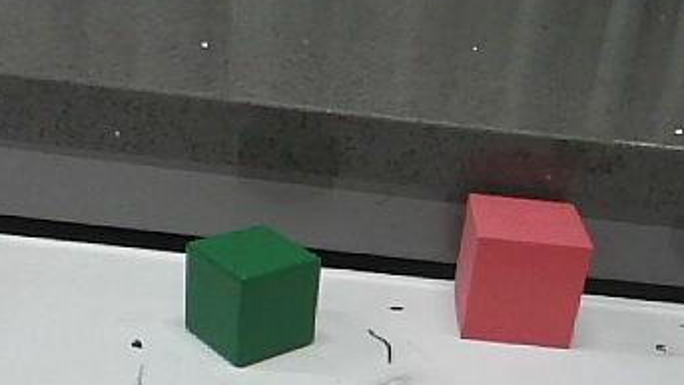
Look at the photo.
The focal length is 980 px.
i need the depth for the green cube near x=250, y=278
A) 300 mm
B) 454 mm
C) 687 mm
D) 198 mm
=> B)
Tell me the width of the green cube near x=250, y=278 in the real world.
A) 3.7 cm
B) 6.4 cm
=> B)
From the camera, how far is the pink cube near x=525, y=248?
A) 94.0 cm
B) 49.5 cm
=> B)
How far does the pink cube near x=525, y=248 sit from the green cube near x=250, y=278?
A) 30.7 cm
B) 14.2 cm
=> B)
